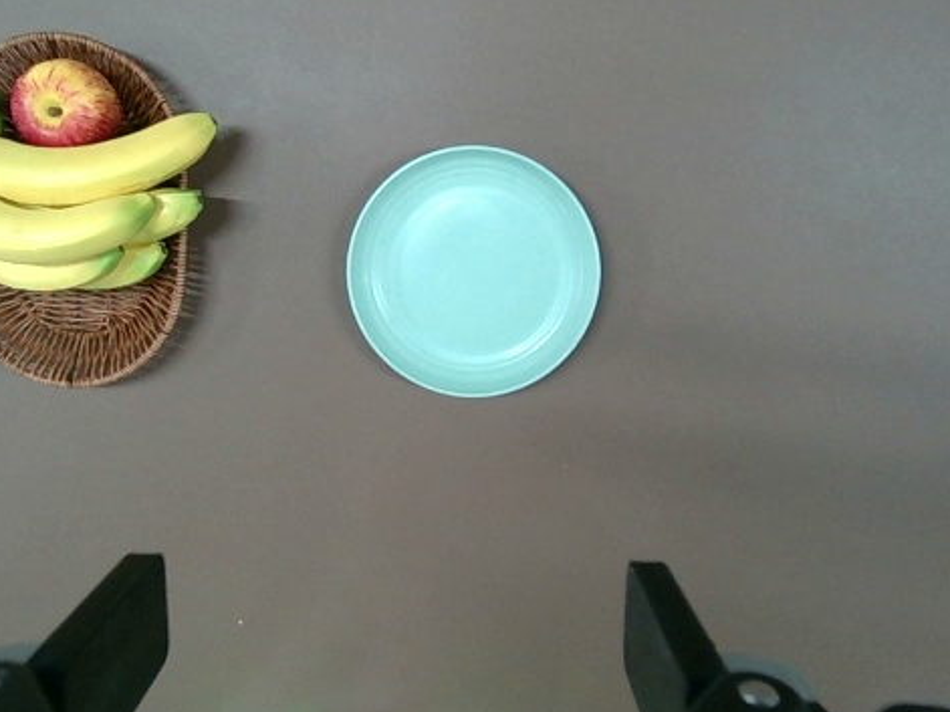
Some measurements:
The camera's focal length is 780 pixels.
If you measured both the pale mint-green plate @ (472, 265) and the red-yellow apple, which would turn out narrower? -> The red-yellow apple.
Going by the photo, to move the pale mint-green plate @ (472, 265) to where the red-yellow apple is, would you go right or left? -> Left.
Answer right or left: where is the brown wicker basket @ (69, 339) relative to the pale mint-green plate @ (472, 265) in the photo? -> Left.
